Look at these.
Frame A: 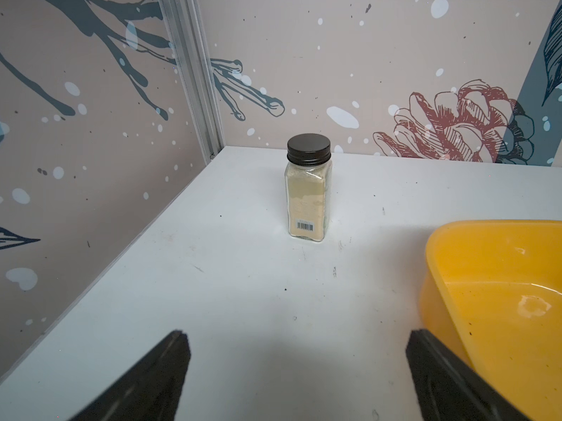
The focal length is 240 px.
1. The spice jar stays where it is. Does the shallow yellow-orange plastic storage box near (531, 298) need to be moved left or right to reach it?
Left.
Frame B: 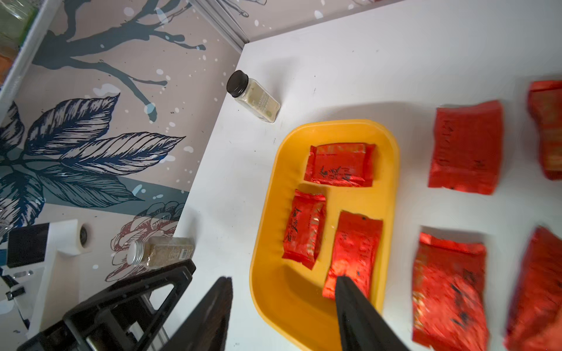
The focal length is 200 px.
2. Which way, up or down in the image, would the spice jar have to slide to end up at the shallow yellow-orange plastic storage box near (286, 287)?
Down.
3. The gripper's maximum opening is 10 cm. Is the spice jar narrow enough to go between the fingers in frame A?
Yes.
